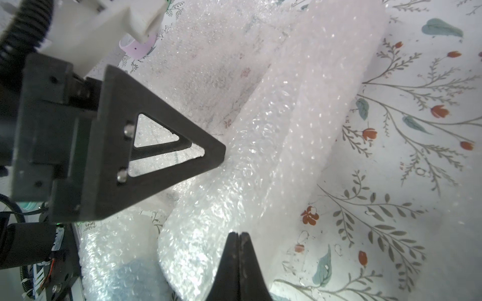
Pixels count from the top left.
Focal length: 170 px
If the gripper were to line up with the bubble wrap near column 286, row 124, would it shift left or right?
right
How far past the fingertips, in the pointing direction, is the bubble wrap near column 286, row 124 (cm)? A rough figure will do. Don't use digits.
six centimetres
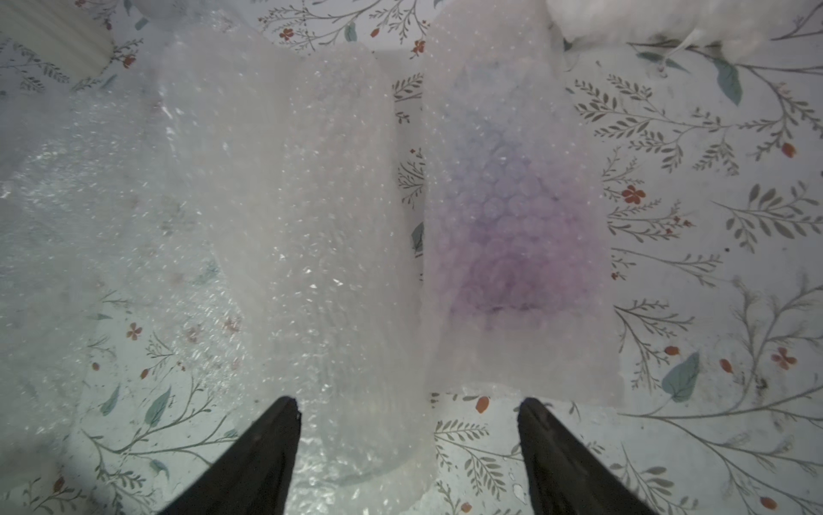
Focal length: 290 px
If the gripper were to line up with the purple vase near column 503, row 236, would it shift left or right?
right
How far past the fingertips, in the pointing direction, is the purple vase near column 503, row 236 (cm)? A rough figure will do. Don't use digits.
five centimetres
